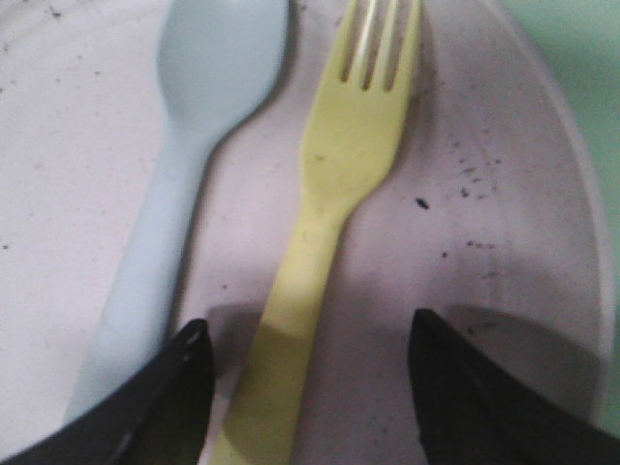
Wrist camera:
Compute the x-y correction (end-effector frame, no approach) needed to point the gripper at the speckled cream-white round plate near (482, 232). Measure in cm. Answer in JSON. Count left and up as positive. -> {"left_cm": -4.2, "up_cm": 2.5}
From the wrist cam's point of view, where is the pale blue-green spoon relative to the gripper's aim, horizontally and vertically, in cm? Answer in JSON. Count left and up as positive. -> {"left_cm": 2.5, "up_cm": 7.0}
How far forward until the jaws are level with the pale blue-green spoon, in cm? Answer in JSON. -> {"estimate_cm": 3.6}
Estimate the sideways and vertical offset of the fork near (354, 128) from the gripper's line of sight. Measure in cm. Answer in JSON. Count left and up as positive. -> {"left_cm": -0.9, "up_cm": 5.1}
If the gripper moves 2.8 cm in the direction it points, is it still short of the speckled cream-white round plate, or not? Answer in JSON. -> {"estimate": false}
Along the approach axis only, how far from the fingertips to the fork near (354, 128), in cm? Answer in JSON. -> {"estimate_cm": 2.1}
